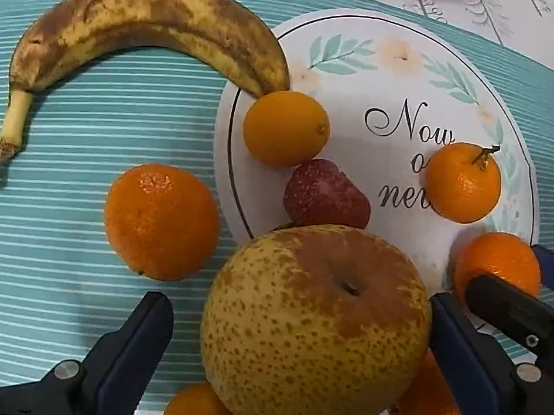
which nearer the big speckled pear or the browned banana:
the big speckled pear
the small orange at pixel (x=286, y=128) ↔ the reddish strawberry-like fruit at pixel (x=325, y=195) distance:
1.2 inches
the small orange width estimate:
1.4 inches
